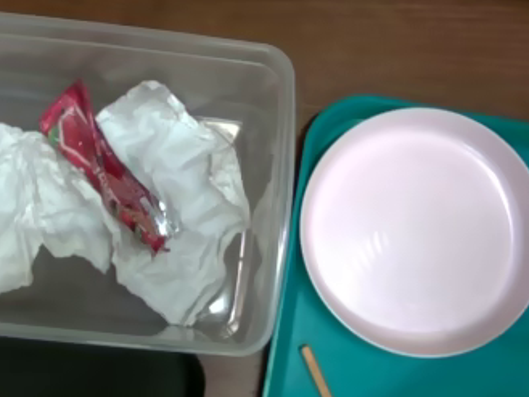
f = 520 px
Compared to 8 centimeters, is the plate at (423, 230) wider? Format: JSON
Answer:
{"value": true}
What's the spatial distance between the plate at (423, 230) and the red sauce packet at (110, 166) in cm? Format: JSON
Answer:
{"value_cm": 24.6}
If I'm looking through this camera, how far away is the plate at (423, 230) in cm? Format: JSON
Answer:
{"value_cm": 40.7}
